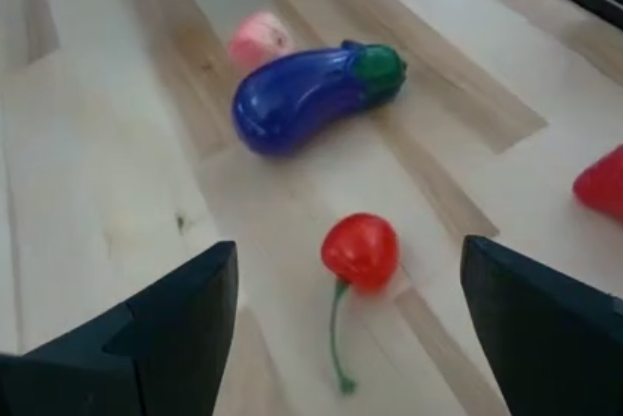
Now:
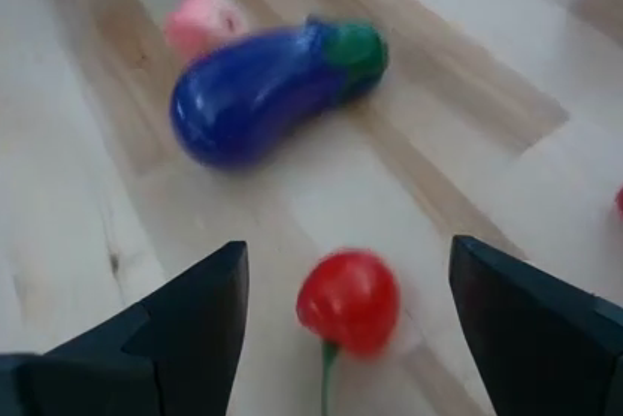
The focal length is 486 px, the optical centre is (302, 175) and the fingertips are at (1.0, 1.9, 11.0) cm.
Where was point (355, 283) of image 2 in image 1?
[364, 238]
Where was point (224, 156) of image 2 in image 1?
[270, 146]
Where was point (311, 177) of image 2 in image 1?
[337, 164]
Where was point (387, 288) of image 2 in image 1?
[389, 243]
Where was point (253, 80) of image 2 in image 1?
[296, 88]
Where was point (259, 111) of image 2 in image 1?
[299, 112]
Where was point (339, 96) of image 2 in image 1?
[364, 103]
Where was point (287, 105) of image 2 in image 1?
[321, 109]
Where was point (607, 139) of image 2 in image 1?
[574, 143]
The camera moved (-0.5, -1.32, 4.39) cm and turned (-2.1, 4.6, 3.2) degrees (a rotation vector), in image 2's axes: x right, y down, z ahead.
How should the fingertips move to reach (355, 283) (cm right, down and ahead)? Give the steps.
Match in image 1: (364, 238)
Lens distortion: small
Corrected for the turn = (364, 238) rotated by (2.1, -4.6, -3.2) degrees = (327, 217)
Disparity in y = 217 - 283 = -66 px
Pixels from centre = 217 - 175 = 42 px
Depth = (focal length · move down - pixels from centre · move ahead) / disparity = (486 · (-1.32) - 42 · 4.39) / (-66) = (-641.52 - 184.38) / (-66) = -825.9 / (-66) = 12.5 cm
Right of the camera = (x - centre x) · depth / focal length = (355 - 302) · 12.5 / 486 = 1.4 cm
Down from the camera = (y - centre y) · depth / focal length = (283 - 175) · 12.5 / 486 = 2.8 cm
From the fingertips = (right, down, depth) - fingertips = (1.4, 2.8, 12.5) - (1.0, 1.9, 11.0) = (0.4, 0.9, 1.5) cm
Would closing now pinch that exact spot? maybe
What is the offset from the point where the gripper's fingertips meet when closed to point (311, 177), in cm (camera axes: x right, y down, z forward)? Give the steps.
Match in image 1: (337, 164)
Lens distortion: small
Corrected for the turn = (337, 164) rotated by (2.1, -4.6, -3.2) degrees = (297, 145)
Disparity in y = 145 - 177 = -32 px
Pixels from centre = 145 - 175 = -30 px
Depth = (focal length · move down - pixels from centre · move ahead) / disparity = (486 · (-1.32) - (-30) · 4.39) / (-32) = (-641.52 - (-131.7)) / (-32) = -509.82 / (-32) = 15.9 cm
Right of the camera = (x - centre x) · depth / focal length = (311 - 302) · 15.9 / 486 = 0.3 cm
Down from the camera = (y - centre y) · depth / focal length = (177 - 175) · 15.9 / 486 = 0.1 cm
From the fingertips = (right, down, depth) - fingertips = (0.3, 0.1, 15.9) - (1.0, 1.9, 11.0) = (-0.7, -1.8, 4.9) cm
Would closing now pinch that exact spot? no
